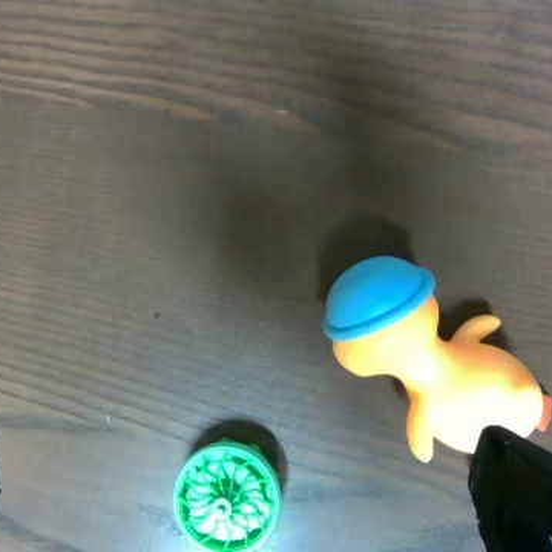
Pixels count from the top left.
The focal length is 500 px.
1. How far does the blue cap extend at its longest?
49 mm
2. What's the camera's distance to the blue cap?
213 mm
